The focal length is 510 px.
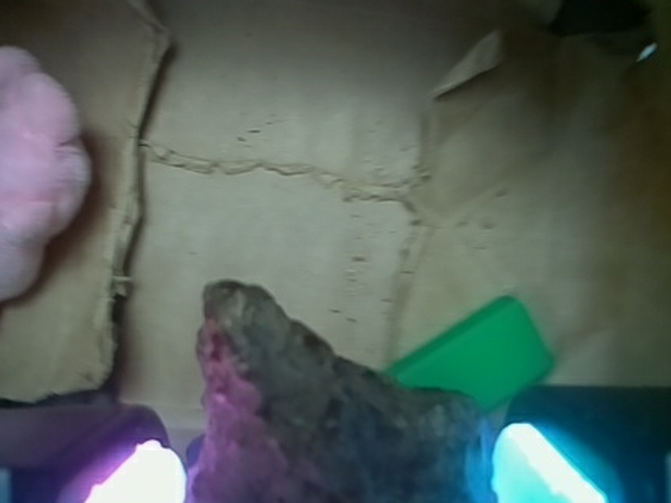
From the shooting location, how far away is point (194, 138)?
0.20 meters

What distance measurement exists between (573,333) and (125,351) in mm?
181

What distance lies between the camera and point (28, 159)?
16.5cm

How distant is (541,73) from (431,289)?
99 millimetres

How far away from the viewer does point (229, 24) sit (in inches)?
7.58

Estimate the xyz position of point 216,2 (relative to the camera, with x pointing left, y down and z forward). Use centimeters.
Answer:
(4.5, -9.5, 19.1)

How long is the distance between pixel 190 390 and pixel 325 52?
0.464ft

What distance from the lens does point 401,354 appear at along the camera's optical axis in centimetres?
20.4

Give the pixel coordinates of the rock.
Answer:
(330, 455)

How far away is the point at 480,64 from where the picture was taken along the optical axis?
0.674ft

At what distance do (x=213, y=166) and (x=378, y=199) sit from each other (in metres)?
0.07

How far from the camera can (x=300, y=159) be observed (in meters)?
0.20

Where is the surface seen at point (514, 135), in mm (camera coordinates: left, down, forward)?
(-71, -46, 204)

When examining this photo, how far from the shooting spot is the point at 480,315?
0.20m

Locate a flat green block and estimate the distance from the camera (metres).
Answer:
(477, 353), 0.200 metres

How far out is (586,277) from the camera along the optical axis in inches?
8.28
